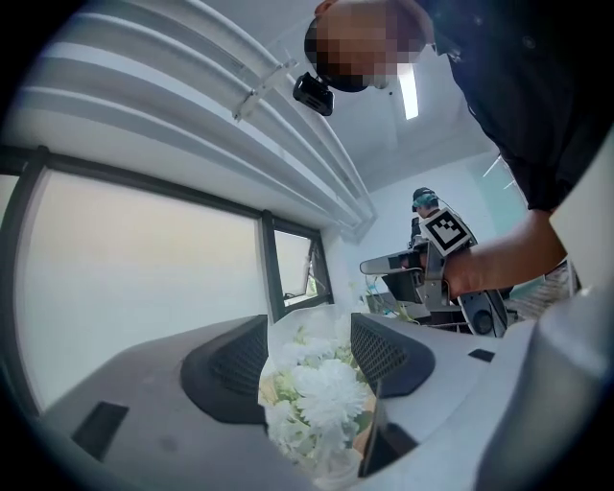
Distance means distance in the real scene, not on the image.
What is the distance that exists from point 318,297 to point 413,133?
322.7 cm

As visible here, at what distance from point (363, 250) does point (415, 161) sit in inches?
76.36

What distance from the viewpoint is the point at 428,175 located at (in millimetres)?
1945

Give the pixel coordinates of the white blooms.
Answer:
(326,398)

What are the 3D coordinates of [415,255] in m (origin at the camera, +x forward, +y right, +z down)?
(0.215, 0.184, 0.018)

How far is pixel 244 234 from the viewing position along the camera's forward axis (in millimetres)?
1071

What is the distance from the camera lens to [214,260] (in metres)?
0.834

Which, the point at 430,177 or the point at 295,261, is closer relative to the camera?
the point at 295,261

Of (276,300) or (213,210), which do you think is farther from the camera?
(276,300)

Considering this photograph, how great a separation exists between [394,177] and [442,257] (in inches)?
109.96

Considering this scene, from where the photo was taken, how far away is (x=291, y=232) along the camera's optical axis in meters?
1.565

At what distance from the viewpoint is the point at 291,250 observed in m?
1.604

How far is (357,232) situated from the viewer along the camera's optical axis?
8.466ft

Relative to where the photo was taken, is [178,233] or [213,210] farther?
[213,210]

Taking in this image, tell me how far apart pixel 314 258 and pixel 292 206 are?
795mm

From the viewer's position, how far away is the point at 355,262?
2.145 meters

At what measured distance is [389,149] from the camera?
232.2 centimetres

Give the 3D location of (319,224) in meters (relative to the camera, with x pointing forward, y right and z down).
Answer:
(1.851, 0.147, -0.265)
